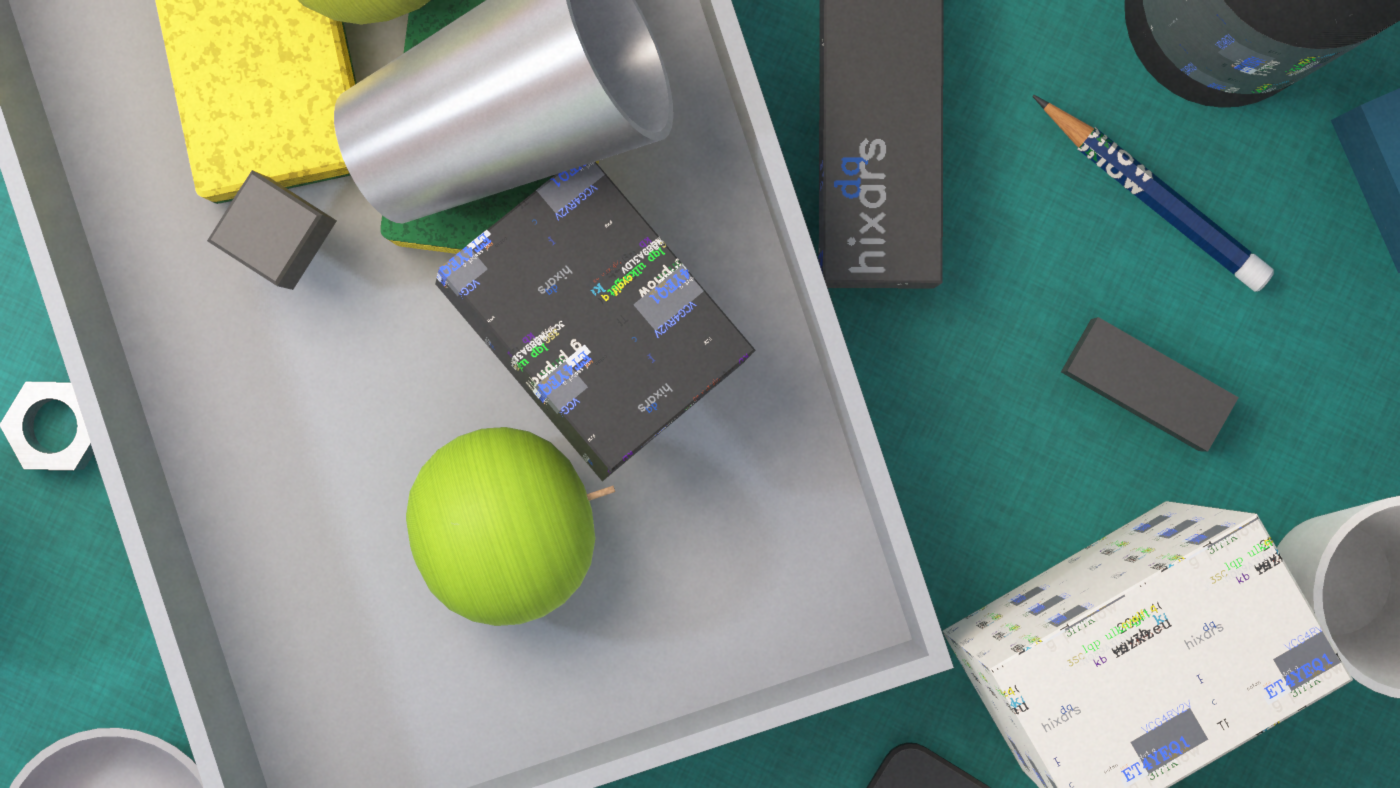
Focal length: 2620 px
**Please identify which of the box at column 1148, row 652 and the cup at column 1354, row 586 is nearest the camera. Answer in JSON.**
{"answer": "box"}

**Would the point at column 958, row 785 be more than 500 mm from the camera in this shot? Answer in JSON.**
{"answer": true}

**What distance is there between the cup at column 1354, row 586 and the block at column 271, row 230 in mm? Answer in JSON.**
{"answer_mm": 421}

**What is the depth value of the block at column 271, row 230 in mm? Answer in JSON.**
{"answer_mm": 925}

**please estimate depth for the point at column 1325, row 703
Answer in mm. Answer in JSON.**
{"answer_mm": 984}

